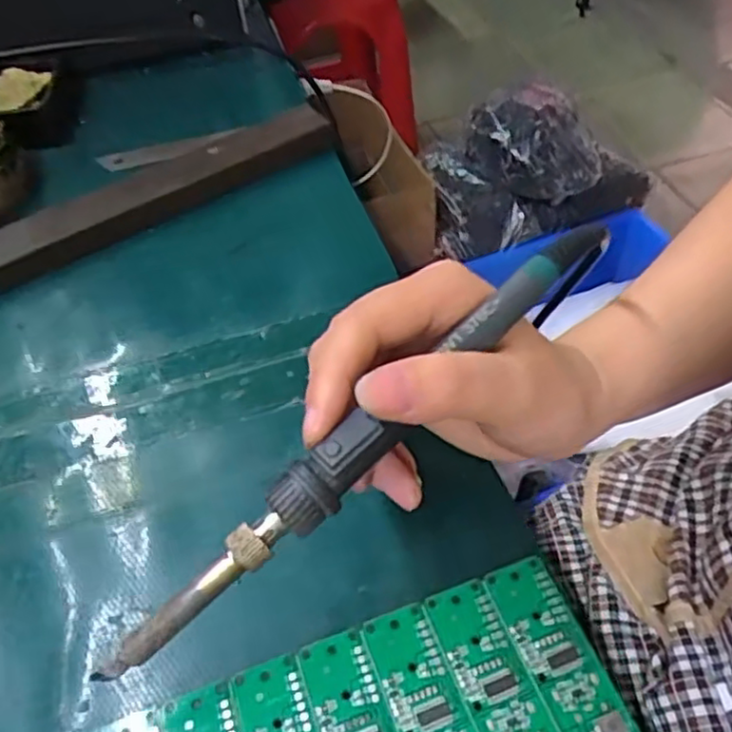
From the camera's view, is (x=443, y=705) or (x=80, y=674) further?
(x=80, y=674)

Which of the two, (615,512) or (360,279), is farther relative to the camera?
(615,512)

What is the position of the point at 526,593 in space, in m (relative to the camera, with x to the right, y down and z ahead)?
(0.052, 0.075, 0.223)

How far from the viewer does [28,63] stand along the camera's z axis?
44.3cm

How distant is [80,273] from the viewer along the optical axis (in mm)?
344

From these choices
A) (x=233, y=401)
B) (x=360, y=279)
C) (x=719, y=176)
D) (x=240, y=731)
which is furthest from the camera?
(x=719, y=176)

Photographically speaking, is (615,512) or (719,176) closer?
(615,512)

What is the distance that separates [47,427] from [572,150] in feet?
3.02

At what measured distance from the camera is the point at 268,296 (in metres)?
0.34

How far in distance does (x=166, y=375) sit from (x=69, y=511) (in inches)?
2.82

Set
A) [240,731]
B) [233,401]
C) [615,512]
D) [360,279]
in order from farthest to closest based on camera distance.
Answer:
1. [615,512]
2. [360,279]
3. [233,401]
4. [240,731]

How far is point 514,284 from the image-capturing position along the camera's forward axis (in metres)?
0.22

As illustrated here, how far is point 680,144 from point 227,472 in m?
1.90

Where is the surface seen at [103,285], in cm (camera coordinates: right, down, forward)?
(-13.1, -4.0, 33.9)

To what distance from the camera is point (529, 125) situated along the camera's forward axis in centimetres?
100.5

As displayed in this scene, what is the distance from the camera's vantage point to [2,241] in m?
0.35

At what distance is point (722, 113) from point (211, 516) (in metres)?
1.94

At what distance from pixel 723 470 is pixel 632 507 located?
5.1 cm

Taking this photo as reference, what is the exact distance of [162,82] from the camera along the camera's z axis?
48.1cm

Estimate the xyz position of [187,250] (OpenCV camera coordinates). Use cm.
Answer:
(-9.2, -5.9, 35.0)

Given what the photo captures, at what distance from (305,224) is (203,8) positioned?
20.3 centimetres

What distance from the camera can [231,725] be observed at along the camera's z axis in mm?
203

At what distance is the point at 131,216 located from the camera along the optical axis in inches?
14.14
